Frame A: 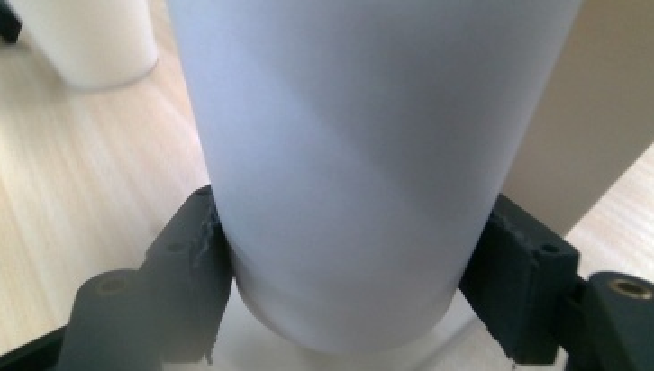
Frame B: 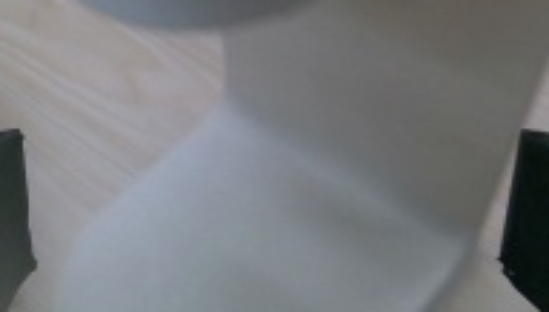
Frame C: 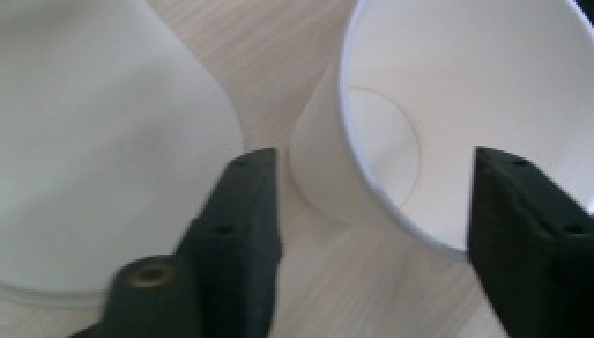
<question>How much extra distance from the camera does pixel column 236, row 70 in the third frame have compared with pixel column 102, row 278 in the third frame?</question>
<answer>6.1 cm.</answer>
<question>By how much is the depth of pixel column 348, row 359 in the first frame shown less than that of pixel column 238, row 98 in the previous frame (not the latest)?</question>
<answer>11.5 cm.</answer>
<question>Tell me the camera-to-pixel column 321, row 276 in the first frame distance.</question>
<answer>6.6 cm.</answer>
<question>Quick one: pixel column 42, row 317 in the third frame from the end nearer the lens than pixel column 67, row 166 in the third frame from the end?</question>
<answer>Yes.</answer>
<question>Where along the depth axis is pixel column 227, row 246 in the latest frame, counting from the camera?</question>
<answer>7.3 cm.</answer>
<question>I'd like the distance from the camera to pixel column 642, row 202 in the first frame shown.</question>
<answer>17.0 cm.</answer>
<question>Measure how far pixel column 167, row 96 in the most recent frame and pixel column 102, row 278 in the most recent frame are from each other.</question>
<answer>6.7 cm.</answer>
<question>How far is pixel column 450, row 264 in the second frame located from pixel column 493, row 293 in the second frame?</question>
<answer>2.0 cm.</answer>
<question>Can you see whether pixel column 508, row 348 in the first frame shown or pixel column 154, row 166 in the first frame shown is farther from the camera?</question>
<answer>Pixel column 154, row 166 in the first frame shown.</answer>
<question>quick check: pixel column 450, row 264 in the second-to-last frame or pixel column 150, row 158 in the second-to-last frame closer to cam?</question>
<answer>Pixel column 450, row 264 in the second-to-last frame.</answer>
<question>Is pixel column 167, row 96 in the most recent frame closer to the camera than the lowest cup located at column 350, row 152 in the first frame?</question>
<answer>No.</answer>
